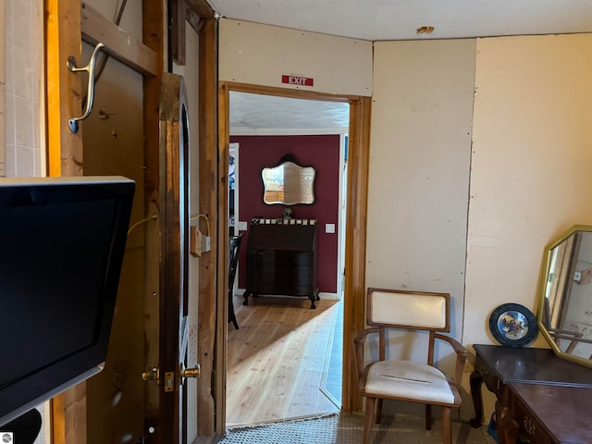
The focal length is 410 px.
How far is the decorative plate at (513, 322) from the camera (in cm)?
244.9
